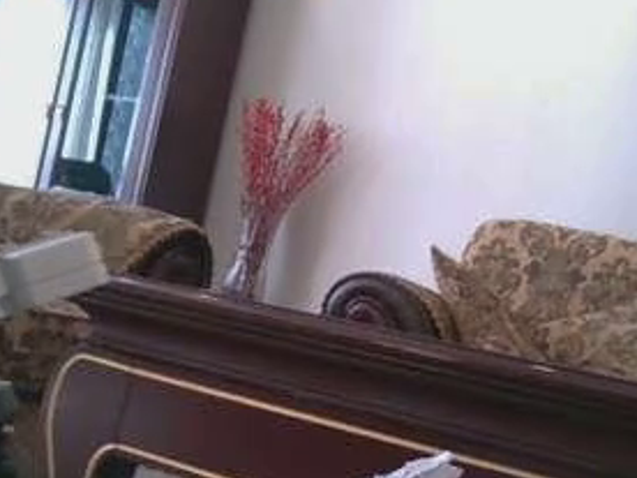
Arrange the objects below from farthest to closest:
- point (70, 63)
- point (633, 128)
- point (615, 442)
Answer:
point (70, 63), point (633, 128), point (615, 442)

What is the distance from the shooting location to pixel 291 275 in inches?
133.06

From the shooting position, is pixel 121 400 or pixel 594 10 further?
pixel 594 10

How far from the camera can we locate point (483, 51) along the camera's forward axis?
321.0 cm

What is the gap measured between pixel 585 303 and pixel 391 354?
5.901 feet

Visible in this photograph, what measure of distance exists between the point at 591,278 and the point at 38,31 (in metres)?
2.346

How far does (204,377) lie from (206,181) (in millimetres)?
2582

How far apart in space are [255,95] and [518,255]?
4.456 feet

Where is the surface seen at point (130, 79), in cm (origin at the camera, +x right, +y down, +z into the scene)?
(-68.8, -57.5, 341.7)

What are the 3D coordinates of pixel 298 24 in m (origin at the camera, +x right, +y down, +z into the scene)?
(-0.073, -0.808, 3.565)

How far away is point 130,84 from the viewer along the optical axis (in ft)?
11.201

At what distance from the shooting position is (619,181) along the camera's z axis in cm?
292.5

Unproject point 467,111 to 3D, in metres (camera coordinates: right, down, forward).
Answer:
(0.515, -0.432, 3.195)

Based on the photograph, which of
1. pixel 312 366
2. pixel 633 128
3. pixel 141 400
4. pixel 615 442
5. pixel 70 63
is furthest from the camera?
pixel 70 63

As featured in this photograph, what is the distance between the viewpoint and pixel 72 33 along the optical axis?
3.489 metres

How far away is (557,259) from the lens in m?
2.650

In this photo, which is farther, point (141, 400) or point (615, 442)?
point (141, 400)

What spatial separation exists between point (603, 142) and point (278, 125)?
110.8 cm

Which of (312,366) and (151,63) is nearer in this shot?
(312,366)

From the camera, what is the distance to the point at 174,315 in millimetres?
1018

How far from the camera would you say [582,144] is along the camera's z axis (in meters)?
3.001

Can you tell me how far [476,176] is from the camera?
3.139m

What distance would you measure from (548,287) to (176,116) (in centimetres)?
149.2
